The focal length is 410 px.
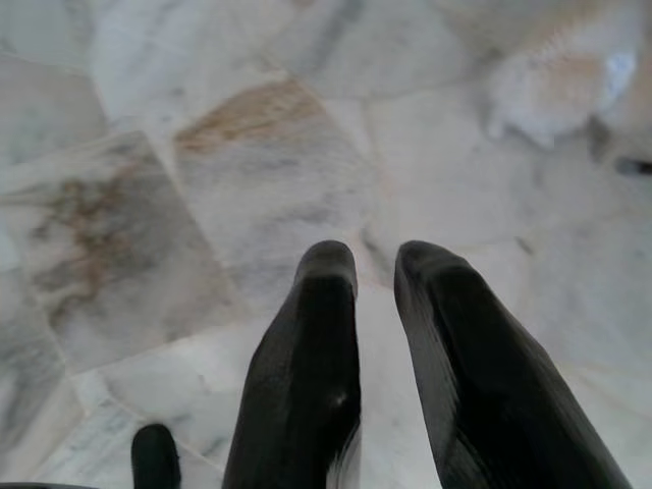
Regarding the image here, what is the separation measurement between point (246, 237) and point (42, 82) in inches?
23.20

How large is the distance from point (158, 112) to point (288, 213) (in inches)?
14.13

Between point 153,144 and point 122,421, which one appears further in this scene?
point 153,144

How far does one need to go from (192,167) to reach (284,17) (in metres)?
0.381

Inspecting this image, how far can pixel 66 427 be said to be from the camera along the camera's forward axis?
2.262 ft

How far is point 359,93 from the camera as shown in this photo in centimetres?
82.6

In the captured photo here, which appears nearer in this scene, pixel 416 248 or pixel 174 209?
pixel 416 248

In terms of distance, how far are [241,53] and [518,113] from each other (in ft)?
1.875

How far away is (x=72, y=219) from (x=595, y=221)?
39.41 inches

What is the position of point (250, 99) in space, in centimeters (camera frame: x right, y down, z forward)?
(-15.6, -28.9, 83.3)

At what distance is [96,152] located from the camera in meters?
0.836

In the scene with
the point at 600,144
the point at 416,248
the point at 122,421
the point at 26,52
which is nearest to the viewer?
the point at 416,248

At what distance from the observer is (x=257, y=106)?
82.9 centimetres

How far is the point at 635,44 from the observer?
0.801 meters

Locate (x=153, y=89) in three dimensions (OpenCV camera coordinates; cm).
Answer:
(-36.3, -31.9, 85.5)

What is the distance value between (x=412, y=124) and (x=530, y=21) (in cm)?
33.3

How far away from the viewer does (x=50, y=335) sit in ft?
2.403

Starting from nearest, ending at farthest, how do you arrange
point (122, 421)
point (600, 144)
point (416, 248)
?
point (416, 248) < point (122, 421) < point (600, 144)

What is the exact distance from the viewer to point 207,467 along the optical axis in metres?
0.656

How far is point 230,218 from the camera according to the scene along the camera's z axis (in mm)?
767

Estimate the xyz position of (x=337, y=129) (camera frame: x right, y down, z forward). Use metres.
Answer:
(0.021, -0.220, 0.808)

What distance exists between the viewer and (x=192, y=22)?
88.3 cm
